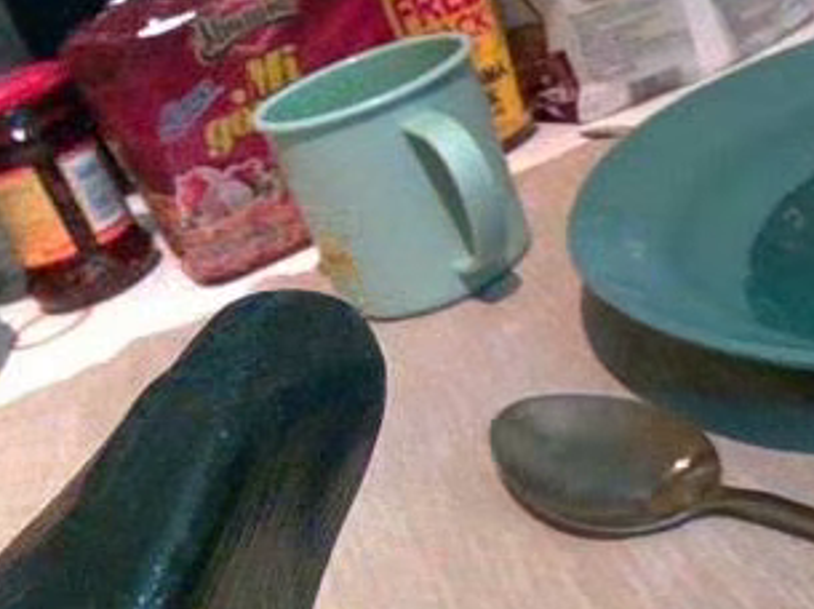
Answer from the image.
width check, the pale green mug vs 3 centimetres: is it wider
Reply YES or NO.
YES
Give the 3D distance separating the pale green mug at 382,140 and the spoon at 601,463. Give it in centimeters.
14.2 centimetres
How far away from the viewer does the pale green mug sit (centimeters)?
35.1 centimetres
